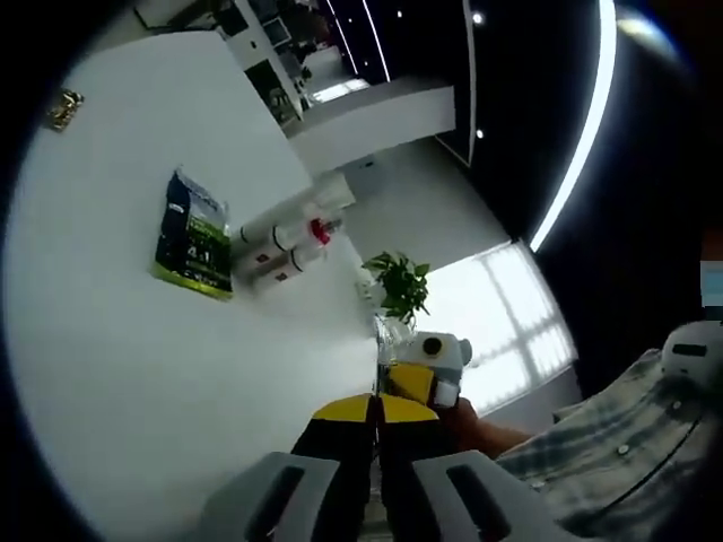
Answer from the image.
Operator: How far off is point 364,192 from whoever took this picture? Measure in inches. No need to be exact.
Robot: Around 126 in
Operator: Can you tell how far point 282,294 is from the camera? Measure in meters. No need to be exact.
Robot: Around 0.41 m
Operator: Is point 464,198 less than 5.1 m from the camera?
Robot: Yes
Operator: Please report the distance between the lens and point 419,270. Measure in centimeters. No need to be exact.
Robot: Around 125 cm
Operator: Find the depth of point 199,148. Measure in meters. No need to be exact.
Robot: Around 0.25 m
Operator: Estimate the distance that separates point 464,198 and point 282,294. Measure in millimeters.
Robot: Around 3108 mm
